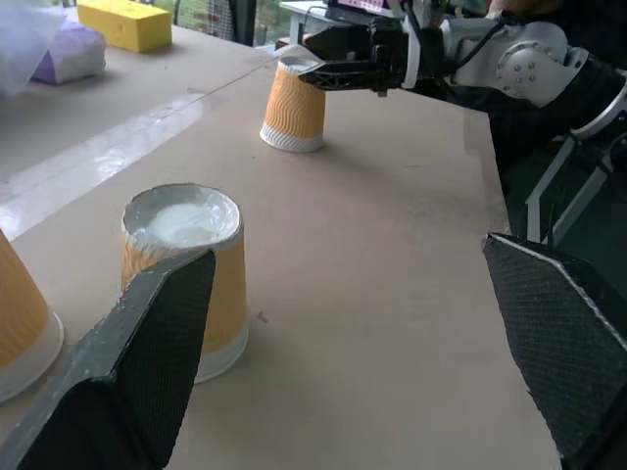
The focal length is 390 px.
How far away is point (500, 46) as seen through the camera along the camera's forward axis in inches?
13.31

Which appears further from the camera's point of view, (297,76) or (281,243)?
(297,76)

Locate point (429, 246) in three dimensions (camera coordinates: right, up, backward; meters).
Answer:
(0.096, -0.008, -0.326)

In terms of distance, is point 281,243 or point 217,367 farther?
point 281,243

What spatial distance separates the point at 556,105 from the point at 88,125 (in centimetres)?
44.4

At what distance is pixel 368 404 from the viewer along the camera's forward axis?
0.661ft

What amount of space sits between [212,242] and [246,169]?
21.6 centimetres

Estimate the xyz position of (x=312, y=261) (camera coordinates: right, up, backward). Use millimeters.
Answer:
(-2, -18, -281)

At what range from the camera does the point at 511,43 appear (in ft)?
1.103

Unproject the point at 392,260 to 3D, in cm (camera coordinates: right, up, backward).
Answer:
(6.0, -1.9, -30.1)

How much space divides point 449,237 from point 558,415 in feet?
0.929

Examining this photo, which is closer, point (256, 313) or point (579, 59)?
point (256, 313)

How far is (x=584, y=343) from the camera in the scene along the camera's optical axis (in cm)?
6.5

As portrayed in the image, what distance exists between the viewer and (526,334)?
81 millimetres

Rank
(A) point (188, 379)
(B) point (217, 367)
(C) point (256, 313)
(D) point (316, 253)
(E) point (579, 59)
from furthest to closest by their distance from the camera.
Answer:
1. (E) point (579, 59)
2. (D) point (316, 253)
3. (C) point (256, 313)
4. (B) point (217, 367)
5. (A) point (188, 379)

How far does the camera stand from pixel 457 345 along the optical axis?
24.7 cm

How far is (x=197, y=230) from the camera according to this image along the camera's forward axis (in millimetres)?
166

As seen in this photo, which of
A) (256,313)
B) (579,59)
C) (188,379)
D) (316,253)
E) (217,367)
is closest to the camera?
(188,379)

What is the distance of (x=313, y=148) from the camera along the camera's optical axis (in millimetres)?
424

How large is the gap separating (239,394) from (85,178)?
0.227 metres

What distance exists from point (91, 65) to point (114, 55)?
9.4 cm

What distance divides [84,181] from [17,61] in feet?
0.642

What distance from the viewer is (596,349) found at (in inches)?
2.44
